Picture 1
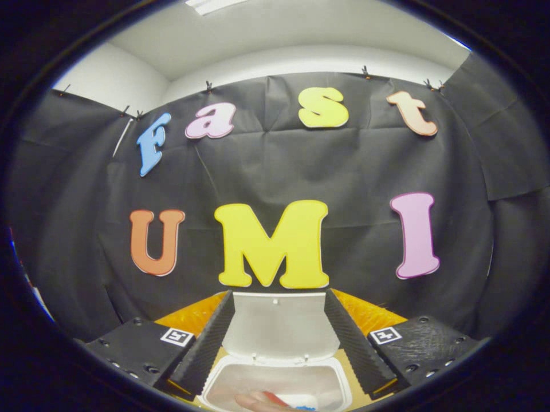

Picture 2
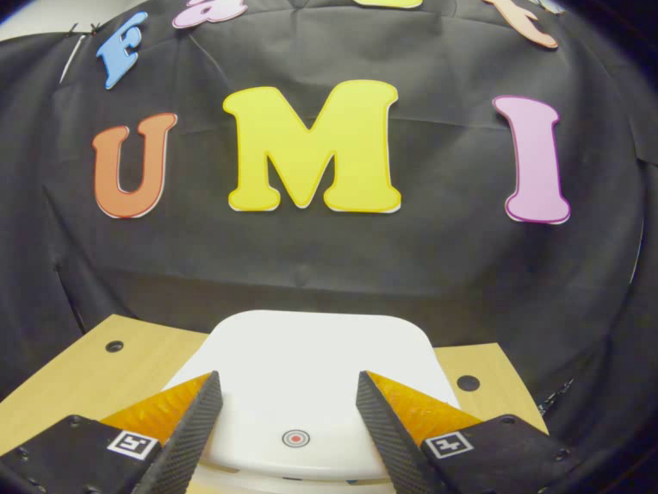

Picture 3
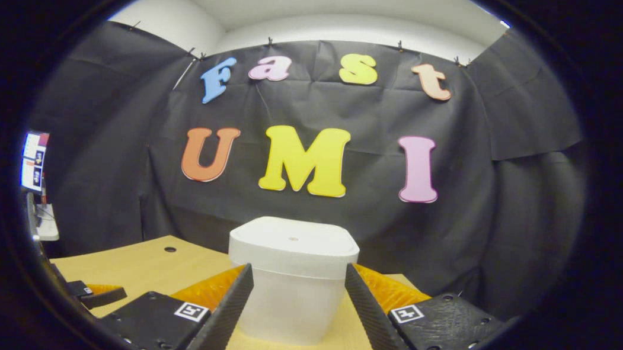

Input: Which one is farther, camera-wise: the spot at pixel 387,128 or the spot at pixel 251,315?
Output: spot at pixel 387,128
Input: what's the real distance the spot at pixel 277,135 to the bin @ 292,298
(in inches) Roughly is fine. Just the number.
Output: 28
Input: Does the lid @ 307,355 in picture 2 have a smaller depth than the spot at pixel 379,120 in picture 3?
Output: Yes
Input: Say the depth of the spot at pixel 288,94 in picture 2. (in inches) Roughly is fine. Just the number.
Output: 19
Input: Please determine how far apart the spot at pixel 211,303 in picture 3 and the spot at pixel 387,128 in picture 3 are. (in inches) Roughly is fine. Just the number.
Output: 33
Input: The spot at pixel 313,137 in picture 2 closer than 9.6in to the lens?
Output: No
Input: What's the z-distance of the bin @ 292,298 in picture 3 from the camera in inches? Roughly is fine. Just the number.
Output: 9
